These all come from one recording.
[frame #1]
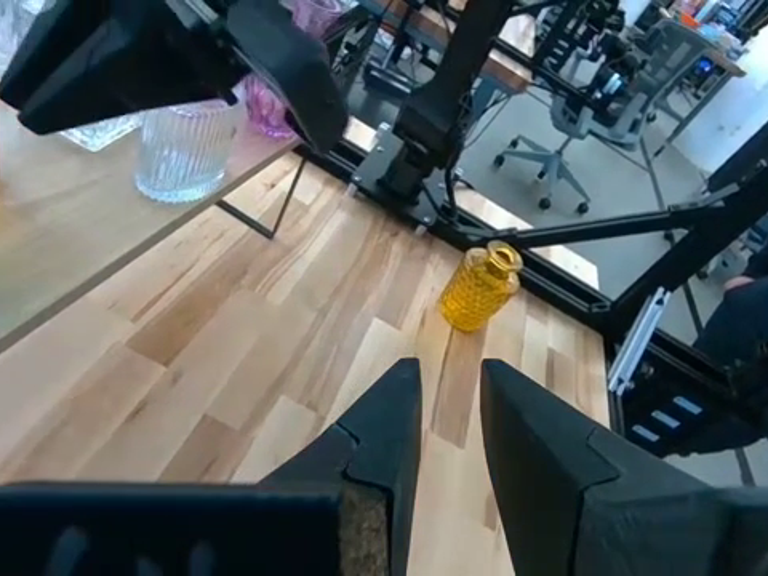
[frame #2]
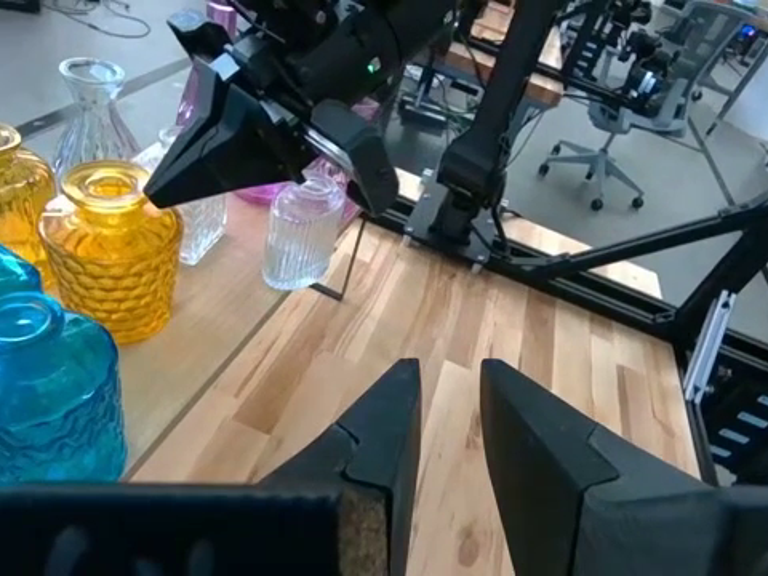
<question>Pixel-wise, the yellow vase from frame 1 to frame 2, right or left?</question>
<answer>left</answer>
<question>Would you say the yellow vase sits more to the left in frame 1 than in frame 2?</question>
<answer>no</answer>
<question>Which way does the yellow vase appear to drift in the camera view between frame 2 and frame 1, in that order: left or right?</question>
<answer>right</answer>
